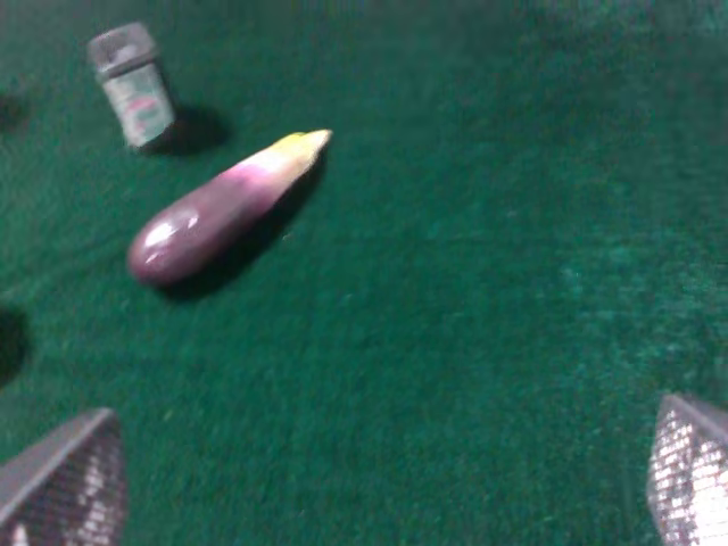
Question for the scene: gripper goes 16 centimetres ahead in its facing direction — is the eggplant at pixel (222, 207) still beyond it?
Yes.
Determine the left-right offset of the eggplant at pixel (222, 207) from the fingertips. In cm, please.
Left by 9.9 centimetres.
